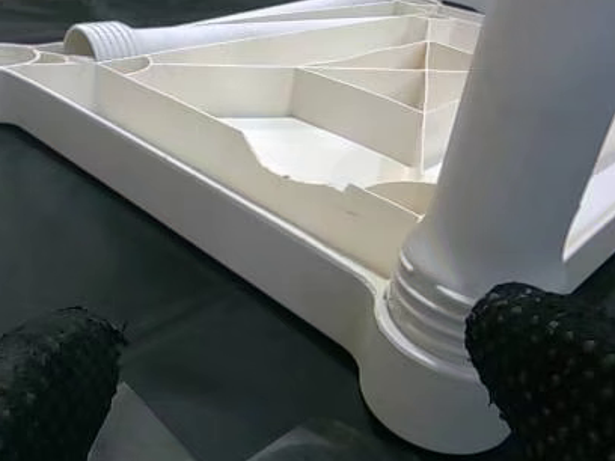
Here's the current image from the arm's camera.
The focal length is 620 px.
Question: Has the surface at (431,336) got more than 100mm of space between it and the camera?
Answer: Yes.

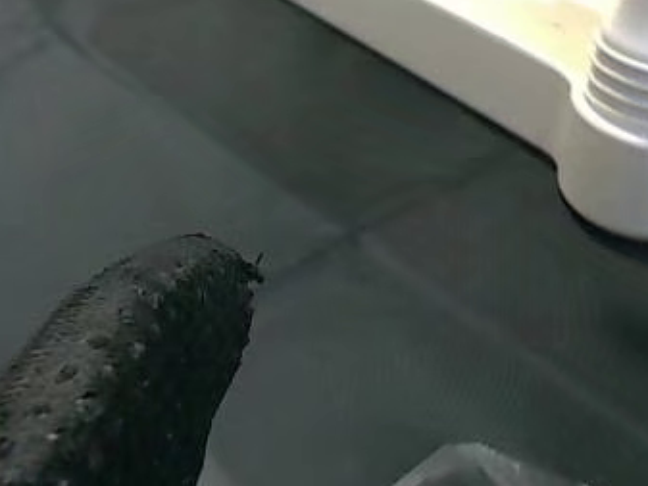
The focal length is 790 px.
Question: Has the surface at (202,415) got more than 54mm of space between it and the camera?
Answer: Yes.

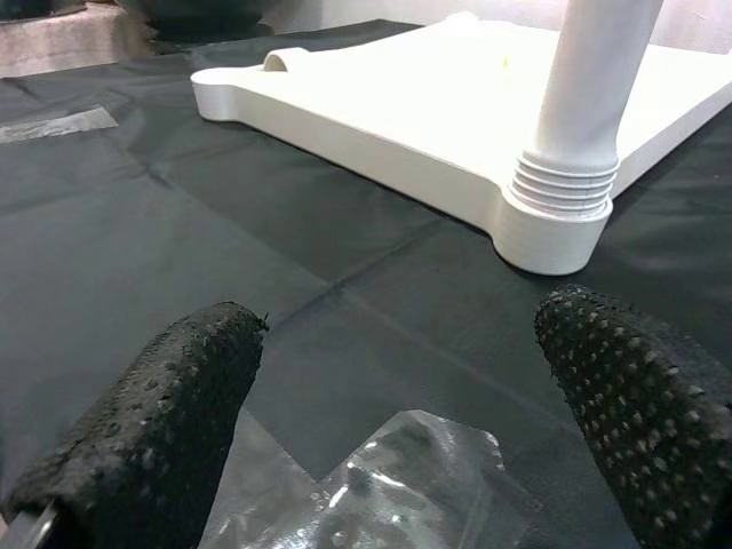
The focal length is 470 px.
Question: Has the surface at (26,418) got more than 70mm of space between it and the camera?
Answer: Yes.

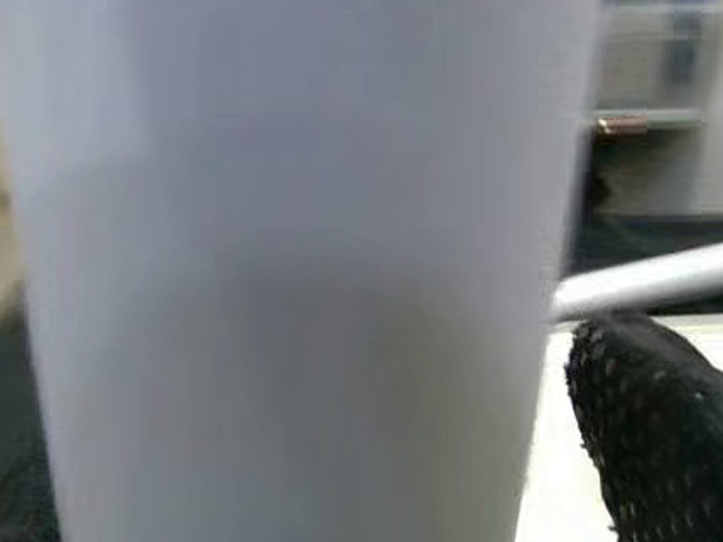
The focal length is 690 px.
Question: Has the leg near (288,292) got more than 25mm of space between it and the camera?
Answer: Yes.

